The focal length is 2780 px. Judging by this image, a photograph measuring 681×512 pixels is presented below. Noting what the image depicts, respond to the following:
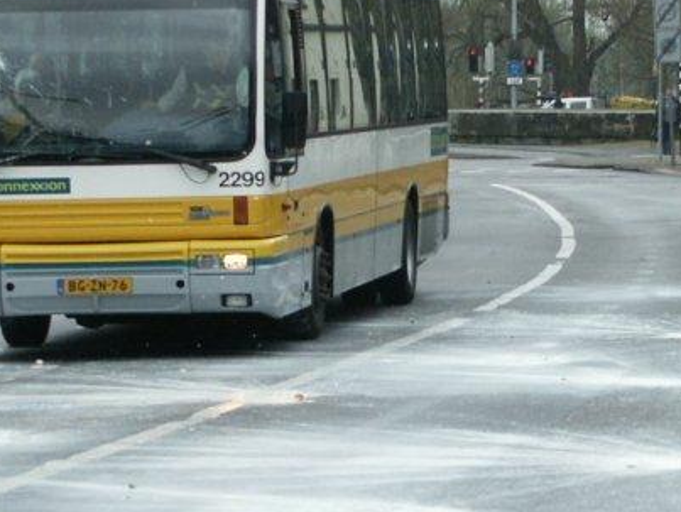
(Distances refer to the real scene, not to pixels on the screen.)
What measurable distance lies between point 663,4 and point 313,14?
38734 mm

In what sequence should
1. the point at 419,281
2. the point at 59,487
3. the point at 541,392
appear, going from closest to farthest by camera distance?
the point at 59,487, the point at 541,392, the point at 419,281

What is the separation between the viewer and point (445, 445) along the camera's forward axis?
12559 mm

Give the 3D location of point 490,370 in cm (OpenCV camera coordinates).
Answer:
(88, 67, 1621)

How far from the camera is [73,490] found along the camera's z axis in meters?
11.1

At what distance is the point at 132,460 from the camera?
12.1 metres

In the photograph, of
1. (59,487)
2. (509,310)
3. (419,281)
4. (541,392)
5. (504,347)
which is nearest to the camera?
(59,487)

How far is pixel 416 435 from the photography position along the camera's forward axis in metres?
13.0

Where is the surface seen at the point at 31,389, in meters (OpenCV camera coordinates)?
(-1.73, 0.75, 15.56)

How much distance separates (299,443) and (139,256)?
4705mm

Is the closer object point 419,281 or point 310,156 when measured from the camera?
point 310,156

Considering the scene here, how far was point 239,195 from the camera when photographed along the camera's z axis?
1717cm

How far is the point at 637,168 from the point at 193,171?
127 ft

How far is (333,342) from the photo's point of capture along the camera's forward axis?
18534 mm

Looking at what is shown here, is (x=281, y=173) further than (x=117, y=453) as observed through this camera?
Yes

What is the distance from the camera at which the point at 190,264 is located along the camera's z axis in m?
17.1

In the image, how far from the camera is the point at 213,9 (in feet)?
57.3

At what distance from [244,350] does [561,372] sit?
2.74 metres

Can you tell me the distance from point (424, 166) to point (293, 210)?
5424mm

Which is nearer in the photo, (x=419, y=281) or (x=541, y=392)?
(x=541, y=392)

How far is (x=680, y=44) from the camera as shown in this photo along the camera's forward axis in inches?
2264

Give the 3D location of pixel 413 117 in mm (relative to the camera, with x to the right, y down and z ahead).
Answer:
(592, -1130, 22620)

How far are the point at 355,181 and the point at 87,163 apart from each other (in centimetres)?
325
